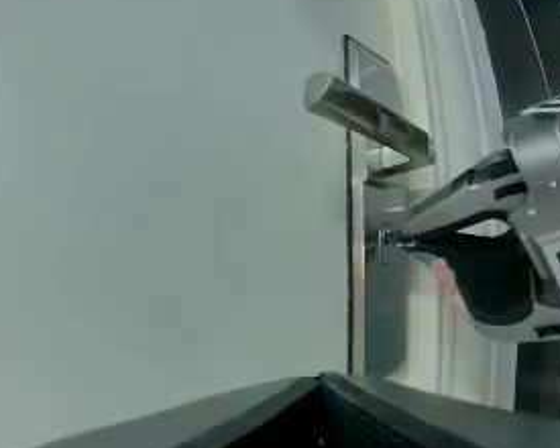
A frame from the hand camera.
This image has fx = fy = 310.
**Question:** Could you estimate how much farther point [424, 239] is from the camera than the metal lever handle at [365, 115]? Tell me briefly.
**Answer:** 3.3 cm, approximately.

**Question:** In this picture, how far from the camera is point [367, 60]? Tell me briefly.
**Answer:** Depth: 28.2 cm.

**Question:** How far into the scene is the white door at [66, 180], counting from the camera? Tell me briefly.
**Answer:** Approximately 14.3 cm.

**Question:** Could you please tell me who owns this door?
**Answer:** Sorry, I can't tell from the photo.

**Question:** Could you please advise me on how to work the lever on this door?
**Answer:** Press the lever down gently and smoothly, without forcing it if it resists.

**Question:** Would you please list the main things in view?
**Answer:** A pale door, a metal lever handle with a backplate, a keyhole area, a door frame and robotic gripper parts.

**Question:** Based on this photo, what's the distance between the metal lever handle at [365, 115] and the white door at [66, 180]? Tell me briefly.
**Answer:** Around 16.9 cm, point to point.

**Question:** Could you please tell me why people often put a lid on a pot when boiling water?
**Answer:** A lid keeps the heat in, so the water boils sooner and uses less energy.

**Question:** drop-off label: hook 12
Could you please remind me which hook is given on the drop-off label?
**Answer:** Hook 12.

